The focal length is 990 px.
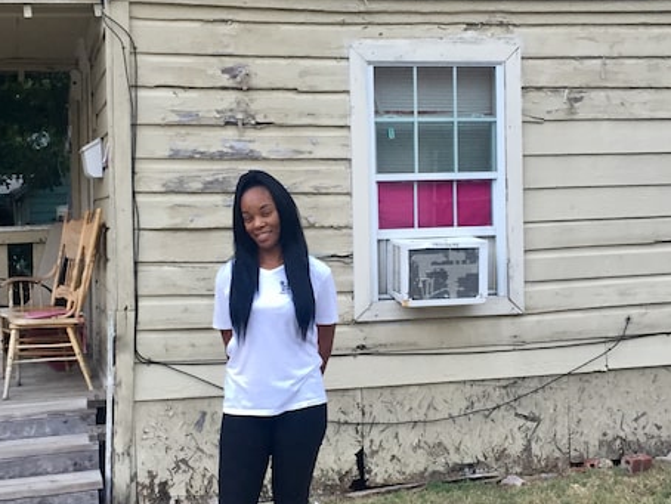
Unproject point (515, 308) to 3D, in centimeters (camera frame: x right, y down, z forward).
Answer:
(101, 32, 561)

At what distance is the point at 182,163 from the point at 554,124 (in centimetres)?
213

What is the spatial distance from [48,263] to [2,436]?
8.33 ft

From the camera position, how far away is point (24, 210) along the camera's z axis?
13.7m

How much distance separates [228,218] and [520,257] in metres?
1.68

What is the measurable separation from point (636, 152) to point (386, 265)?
1.65 metres

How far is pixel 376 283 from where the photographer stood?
545cm

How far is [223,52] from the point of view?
5.18 m

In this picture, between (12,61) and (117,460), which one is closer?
(117,460)

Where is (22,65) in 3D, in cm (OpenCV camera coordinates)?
(-239, -142, 754)

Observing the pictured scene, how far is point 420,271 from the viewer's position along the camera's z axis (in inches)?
209

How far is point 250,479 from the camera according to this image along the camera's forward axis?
130 inches

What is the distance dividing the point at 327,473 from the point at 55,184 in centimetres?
734

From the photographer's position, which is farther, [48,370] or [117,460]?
[48,370]

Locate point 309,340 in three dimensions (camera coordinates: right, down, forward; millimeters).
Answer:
(-88, 302, 3366)

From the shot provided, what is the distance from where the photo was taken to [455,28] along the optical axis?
18.1ft

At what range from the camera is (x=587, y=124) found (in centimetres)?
575

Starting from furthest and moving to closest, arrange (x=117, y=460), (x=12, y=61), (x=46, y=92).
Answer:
(x=46, y=92) → (x=12, y=61) → (x=117, y=460)

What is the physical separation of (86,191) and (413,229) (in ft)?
8.80

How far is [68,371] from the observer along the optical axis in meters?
6.27

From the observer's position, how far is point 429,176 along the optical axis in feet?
18.2

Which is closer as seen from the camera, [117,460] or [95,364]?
[117,460]

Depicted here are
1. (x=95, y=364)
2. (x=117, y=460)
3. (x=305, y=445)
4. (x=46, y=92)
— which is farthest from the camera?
(x=46, y=92)
